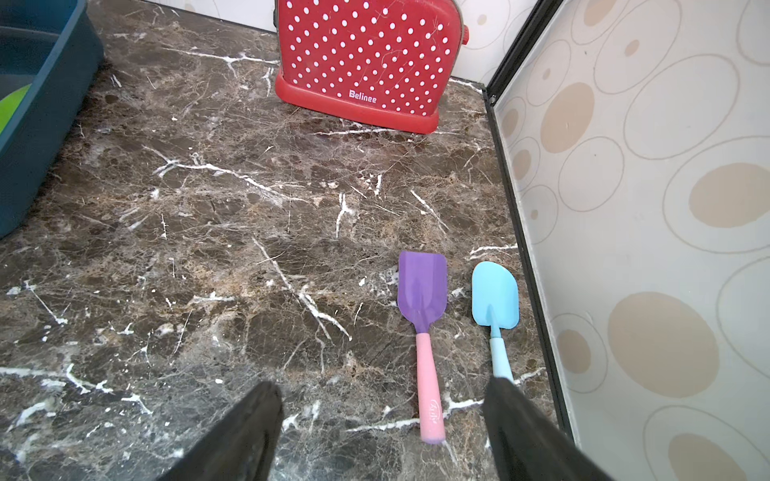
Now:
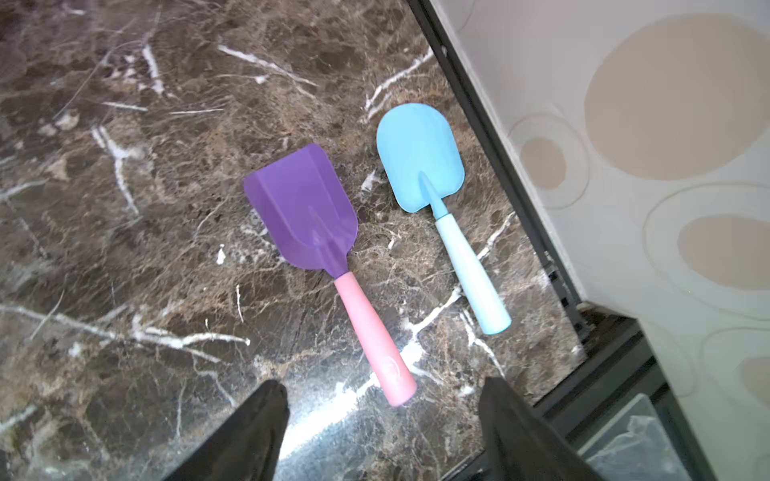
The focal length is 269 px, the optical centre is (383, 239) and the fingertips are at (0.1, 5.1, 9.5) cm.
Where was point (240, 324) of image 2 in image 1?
[352, 325]
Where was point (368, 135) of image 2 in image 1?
[466, 267]
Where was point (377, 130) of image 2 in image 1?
[474, 267]
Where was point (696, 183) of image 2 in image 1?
[681, 403]
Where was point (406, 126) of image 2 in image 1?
[491, 274]
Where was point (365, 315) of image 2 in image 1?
[429, 366]
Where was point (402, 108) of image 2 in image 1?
[492, 264]
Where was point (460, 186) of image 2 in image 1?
[512, 327]
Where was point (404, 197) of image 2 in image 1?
[476, 313]
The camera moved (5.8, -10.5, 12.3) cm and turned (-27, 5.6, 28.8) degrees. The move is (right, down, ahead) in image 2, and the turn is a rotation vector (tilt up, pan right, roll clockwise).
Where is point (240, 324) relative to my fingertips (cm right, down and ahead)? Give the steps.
In image 1: (352, 325)
Lens distortion: small
Without the rotation = (352, 325) rotated by (27, -5.6, -28.8) degrees = (341, 211)
Disparity in y = 211 - 324 = -113 px
Pixels from centre = 211 - 239 = -28 px
Depth = (focal length * move down - pixels from centre * move ahead) / disparity = (269 * (-10.5) - (-28) * 12.3) / (-113) = (-2824.5 - (-344.4)) / (-113) = -2480.1 / (-113) = 21.9 cm
Right of the camera: about -11.7 cm
Down from the camera: about 6.5 cm
Offset = (right, down, depth) - fingertips = (-11.7, 6.5, 21.9) - (0.1, 5.1, 9.5) = (-11.8, 1.4, 12.4) cm
If I closed now, would that point be between the fingertips? no
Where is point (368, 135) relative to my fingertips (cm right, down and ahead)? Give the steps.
In image 1: (466, 267)
Lens distortion: small
Without the rotation = (466, 267) rotated by (27, -5.6, -28.8) degrees = (415, 100)
Disparity in x = 415 - 368 = 47 px
Pixels from centre = 415 - 383 = 32 px
Depth = (focal length * move right - pixels from centre * move ahead) / disparity = (269 * 5.8 - 32 * 12.3) / 47 = (1560.2 - 393.6) / 47 = 1166.6 / 47 = 24.8 cm
Right of the camera: about -1.4 cm
Down from the camera: about -8.9 cm
Offset = (right, down, depth) - fingertips = (-1.4, -8.9, 24.8) - (0.1, 5.1, 9.5) = (-1.5, -14.0, 15.3) cm
If I closed now, would that point be between the fingertips? no
